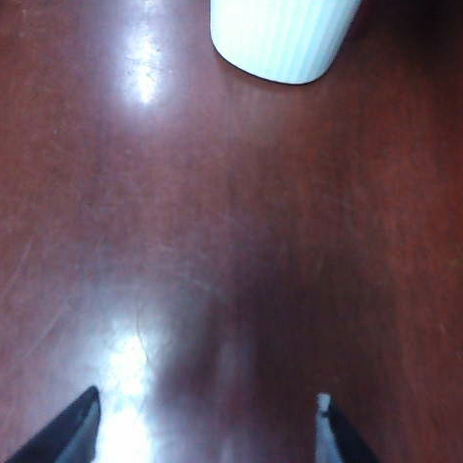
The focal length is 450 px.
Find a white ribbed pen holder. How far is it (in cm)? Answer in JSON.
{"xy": [280, 34], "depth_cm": 24.8}
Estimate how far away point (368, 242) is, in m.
0.275
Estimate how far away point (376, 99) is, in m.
0.299
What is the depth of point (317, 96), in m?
0.296
